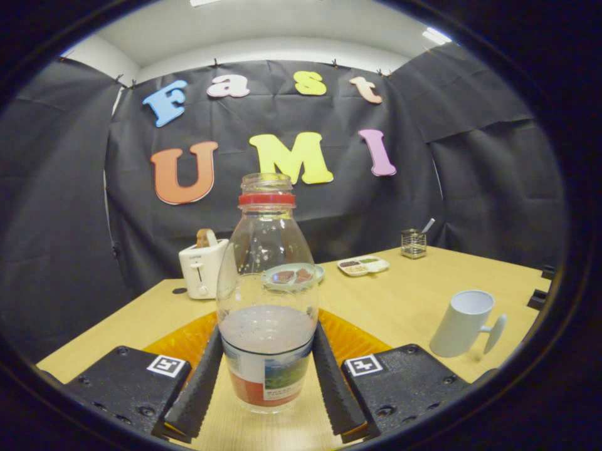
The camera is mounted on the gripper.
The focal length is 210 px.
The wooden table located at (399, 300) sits 390mm from the camera.
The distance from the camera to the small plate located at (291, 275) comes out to 96mm.
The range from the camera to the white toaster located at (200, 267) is 480mm.
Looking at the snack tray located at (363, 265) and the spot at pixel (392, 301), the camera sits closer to the spot at pixel (392, 301).
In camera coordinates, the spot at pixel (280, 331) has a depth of 88mm.
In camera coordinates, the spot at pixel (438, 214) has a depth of 1017mm.
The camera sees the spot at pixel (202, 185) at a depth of 764mm.
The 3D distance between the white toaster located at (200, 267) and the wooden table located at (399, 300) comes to 494mm.
